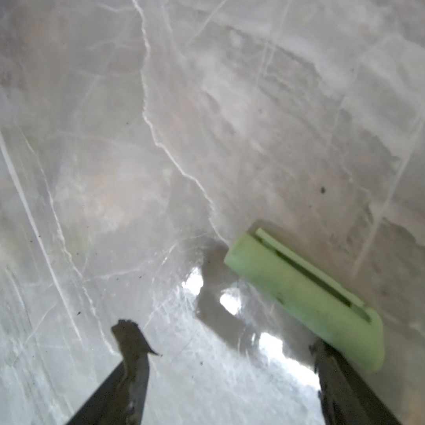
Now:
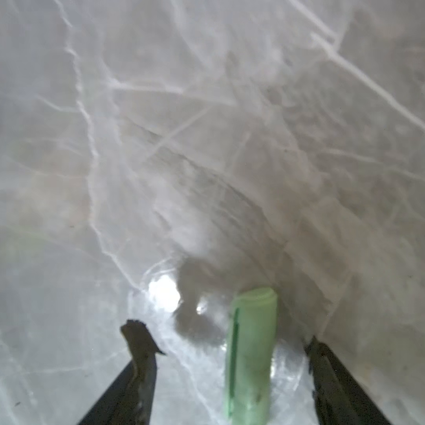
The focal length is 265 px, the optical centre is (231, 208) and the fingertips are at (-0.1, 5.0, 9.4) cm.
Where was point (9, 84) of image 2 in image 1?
out of view
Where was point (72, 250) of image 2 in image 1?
[128, 147]
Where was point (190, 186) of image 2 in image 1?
[238, 57]
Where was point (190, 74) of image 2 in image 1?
out of view
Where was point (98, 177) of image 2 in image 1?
[150, 69]
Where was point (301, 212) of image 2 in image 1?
[358, 59]
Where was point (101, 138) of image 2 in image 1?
[153, 29]
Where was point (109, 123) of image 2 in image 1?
[160, 12]
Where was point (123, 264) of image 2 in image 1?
[174, 153]
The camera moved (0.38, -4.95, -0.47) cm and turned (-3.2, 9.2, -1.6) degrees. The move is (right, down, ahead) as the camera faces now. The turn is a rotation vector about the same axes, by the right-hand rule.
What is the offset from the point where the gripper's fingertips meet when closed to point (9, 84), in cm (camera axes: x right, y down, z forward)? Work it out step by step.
In image 1: out of view, so can't triangulate
Estimated depth ~ 10.5 cm
Right of the camera ~ -8.8 cm
Down from the camera ~ -4.6 cm
From the fingertips = (right, down, depth) - fingertips = (-8.8, -4.6, 10.5) - (-0.1, 5.0, 9.4) = (-8.7, -9.6, 1.1) cm
Between the fingers? no
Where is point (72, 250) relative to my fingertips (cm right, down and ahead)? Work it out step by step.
In image 1: (128, 147)
Lens distortion: small
Without the rotation = (128, 147) rotated by (3.2, -9.2, 1.6) degrees = (75, 122)
Parallax in y = 122 - 250 = -128 px
Pixels from centre = 122 - 208 = -86 px
Depth = (focal length * move down - pixels from centre * move ahead) / parallax = (265 * (-4.95) - (-86) * (-0.47)) / (-128) = (-1311.75 - 40.42) / (-128) = -1352.17 / (-128) = 10.6 cm
Right of the camera = (x - centre x) * depth / focal length = (72 - 231) * 10.6 / 265 = -6.4 cm
Down from the camera = (y - centre y) * depth / focal length = (250 - 208) * 10.6 / 265 = 1.7 cm
From the fingertips = (right, down, depth) - fingertips = (-6.4, 1.7, 10.6) - (-0.1, 5.0, 9.4) = (-6.3, -3.3, 1.2) cm
Between the fingers? no
